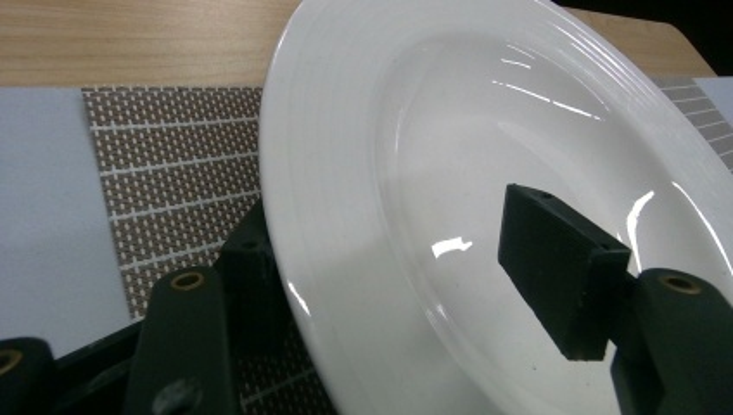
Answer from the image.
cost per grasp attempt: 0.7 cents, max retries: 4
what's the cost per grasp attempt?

0.7 cents

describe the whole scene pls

A large glossy white plate fills much of the view, tilted, with a dark gripper finger on either side of its rim. Behind it are a brown woven mat with pale stripes, a plain pale grey-blue area and a light wood surface. The top right corner is dark.

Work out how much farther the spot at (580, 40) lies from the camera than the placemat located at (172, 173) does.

Approx. 2.8 in.

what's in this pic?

A wrist-camera view of a white plate between dark gripper fingers, with a woven brown mat and a wooden surface behind it.

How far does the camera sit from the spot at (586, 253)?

Approx. 2.7 in.

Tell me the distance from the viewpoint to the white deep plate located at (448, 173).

Approx. 5.4 in.

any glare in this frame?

Yes, there are several bright reflections on the glossy white surface.

